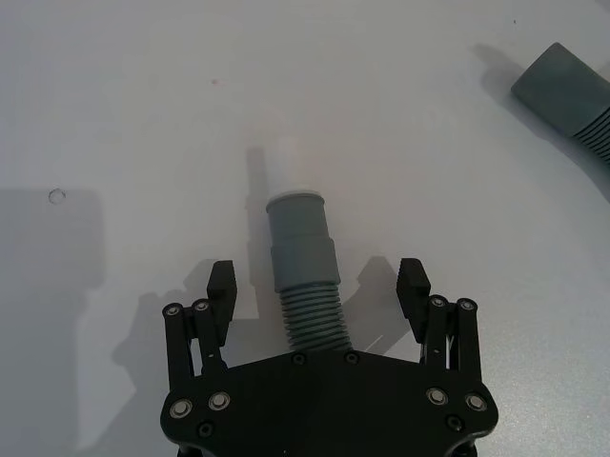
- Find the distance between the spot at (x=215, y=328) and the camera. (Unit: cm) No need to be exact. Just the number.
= 14
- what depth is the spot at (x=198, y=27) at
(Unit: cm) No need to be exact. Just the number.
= 22
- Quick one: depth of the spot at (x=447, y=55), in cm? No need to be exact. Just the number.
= 22
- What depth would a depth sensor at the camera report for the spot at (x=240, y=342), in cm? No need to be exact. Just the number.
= 17
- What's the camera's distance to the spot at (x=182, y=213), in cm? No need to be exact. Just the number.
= 19
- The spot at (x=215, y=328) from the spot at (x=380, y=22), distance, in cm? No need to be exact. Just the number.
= 20
